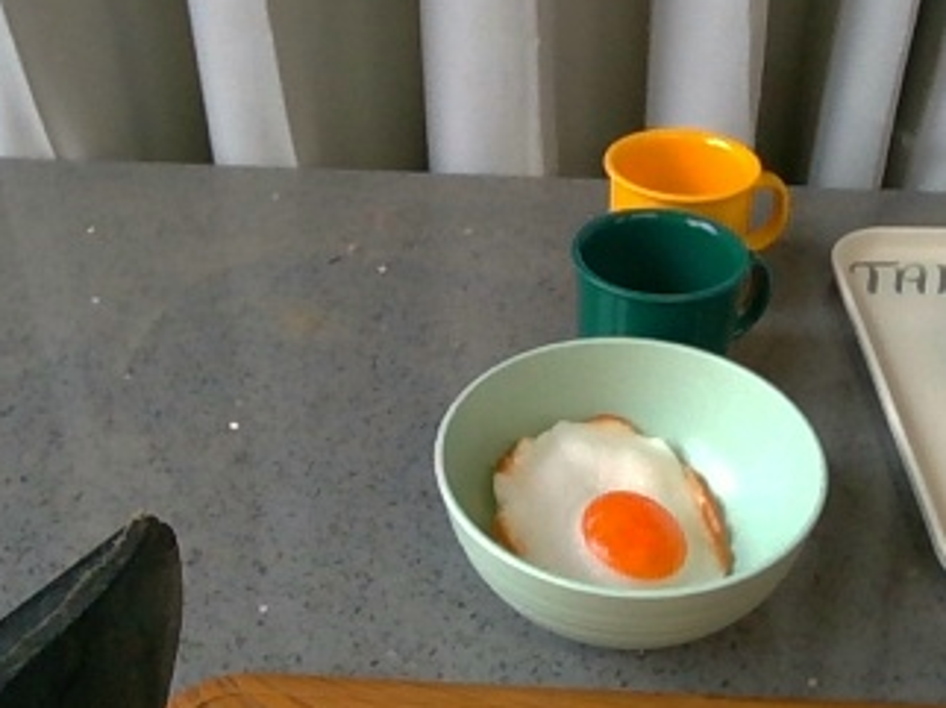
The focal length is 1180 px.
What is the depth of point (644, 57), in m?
0.690
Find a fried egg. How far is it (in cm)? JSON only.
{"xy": [600, 503], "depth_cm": 41.5}
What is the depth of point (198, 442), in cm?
48.6
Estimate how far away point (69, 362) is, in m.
0.533
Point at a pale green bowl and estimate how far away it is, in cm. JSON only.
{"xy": [750, 442], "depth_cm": 43.1}
